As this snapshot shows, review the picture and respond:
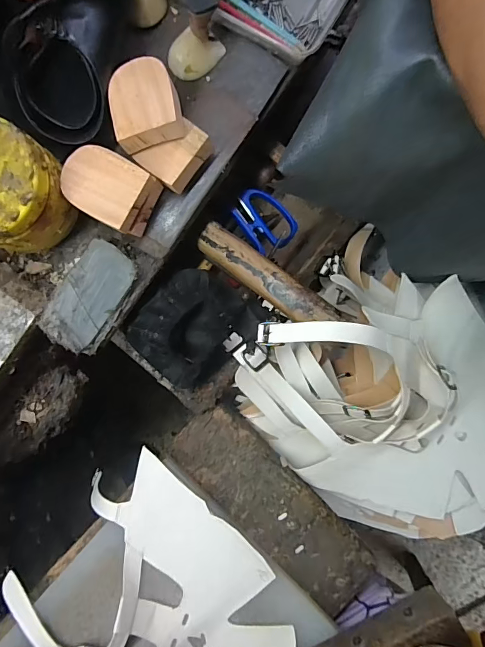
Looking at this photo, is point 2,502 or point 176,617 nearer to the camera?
point 176,617

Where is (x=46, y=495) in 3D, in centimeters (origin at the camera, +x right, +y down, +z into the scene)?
(-51.3, 44.4, 99.7)

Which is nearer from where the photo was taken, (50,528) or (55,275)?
(55,275)

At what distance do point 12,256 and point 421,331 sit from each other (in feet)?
1.388

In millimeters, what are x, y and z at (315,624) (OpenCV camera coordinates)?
(70, 300, 422)

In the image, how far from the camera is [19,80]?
0.300 meters

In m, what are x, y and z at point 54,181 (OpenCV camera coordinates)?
(-0.154, -0.117, 0.300)

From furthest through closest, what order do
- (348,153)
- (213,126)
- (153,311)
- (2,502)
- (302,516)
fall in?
(2,502)
(302,516)
(153,311)
(213,126)
(348,153)

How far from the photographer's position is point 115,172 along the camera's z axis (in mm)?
309

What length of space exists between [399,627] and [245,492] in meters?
0.178

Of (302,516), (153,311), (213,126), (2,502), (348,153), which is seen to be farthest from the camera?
(2,502)

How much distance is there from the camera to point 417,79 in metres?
0.249

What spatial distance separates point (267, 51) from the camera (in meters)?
0.353

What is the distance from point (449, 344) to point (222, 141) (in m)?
0.318

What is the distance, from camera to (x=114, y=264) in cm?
35.0

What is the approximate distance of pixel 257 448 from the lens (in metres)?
0.470

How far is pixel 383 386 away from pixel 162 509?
27.3 cm

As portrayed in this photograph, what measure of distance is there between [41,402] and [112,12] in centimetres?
38.8

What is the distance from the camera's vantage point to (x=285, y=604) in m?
0.418

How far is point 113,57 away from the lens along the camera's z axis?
0.318m

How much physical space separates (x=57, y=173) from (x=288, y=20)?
0.826 feet

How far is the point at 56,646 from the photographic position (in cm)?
41.1
